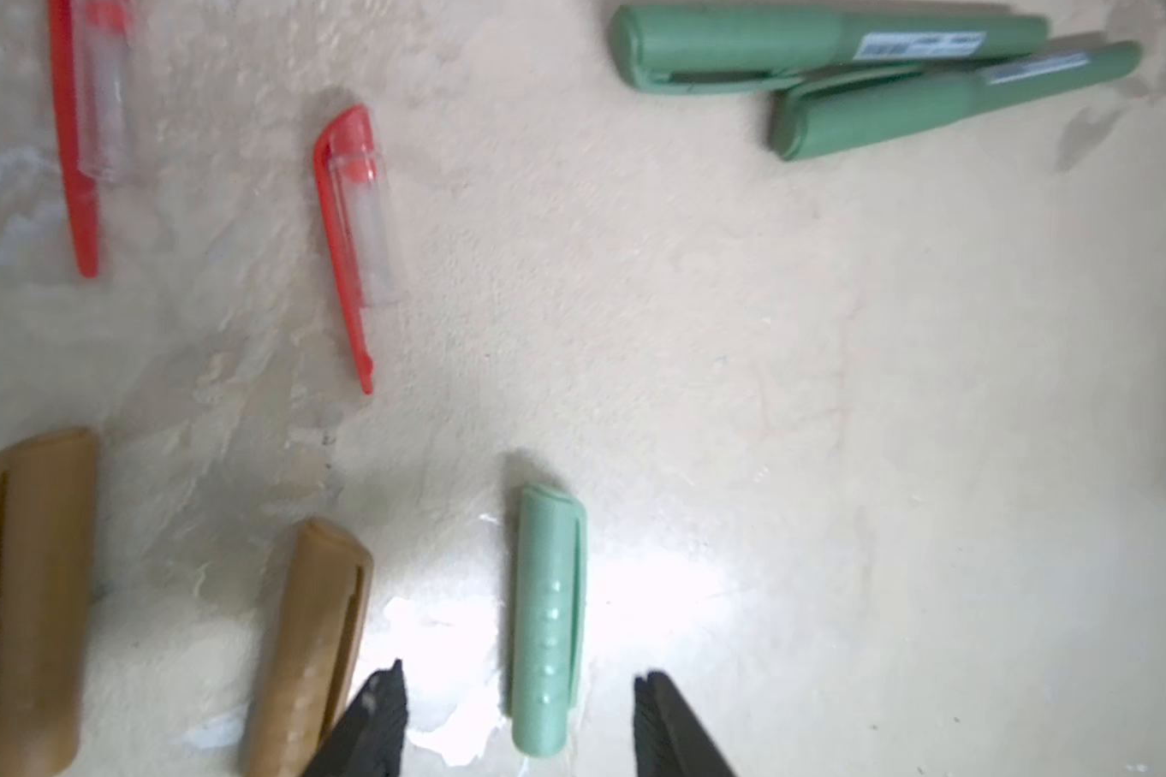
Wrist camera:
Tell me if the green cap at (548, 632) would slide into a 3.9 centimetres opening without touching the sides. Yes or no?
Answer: yes
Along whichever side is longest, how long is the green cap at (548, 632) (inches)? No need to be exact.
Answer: around 2 inches
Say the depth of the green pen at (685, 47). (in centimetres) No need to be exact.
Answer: around 13 centimetres
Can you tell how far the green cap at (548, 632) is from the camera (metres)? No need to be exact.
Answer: around 0.13 metres
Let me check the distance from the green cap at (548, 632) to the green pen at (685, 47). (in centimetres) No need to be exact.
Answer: around 12 centimetres
